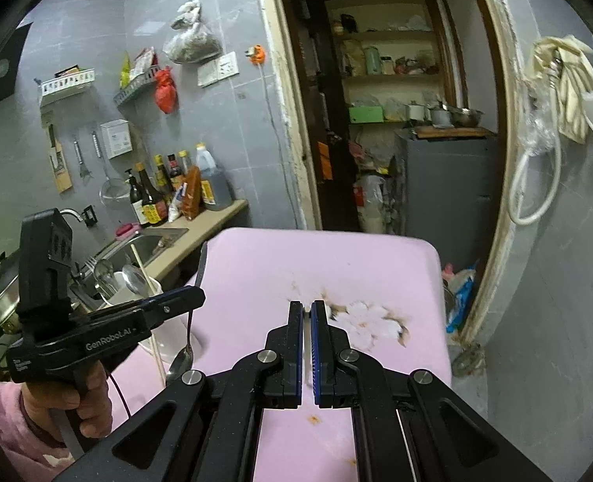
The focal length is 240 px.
Measured in 3D, the distance from point (420,66) to point (387,315) is 193.4 cm.
Measured in 3D, the distance from point (171,256) to point (221,355) is 39.5 cm.
Measured in 3D, the distance from point (182,268) to point (305,252) is 43.1 cm.
Of the two, point (387,315) and point (182,268), the farther is point (182,268).
The camera is separated from point (420,66) by 130.4 cm.
The z-distance from the camera to point (305,252) is 50.0 cm.
In this image, the depth of point (291,152) is roughly 75.0 cm.
